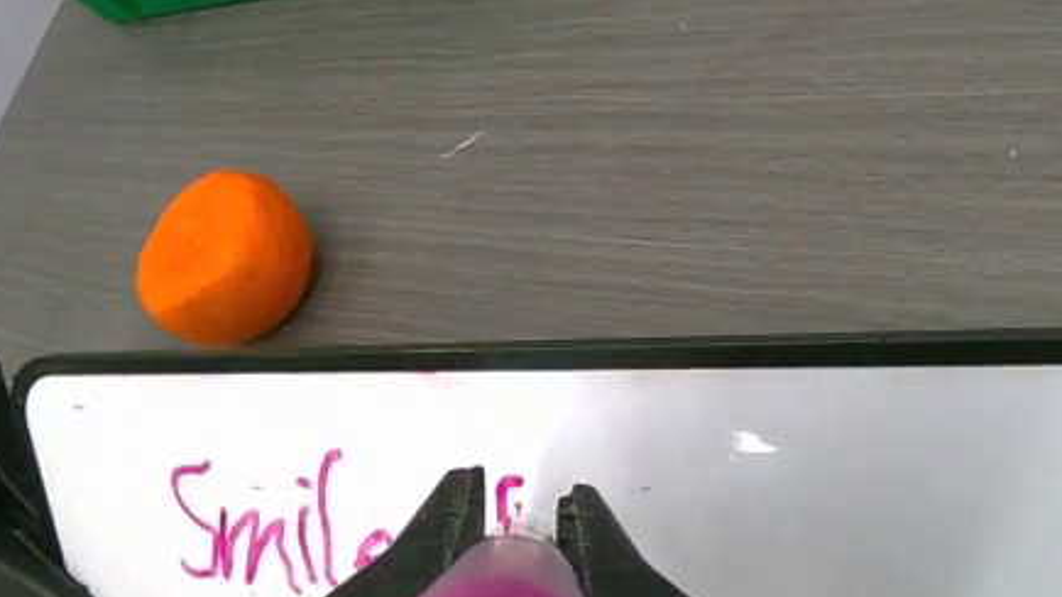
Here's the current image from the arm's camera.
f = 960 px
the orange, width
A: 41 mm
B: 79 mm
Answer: B
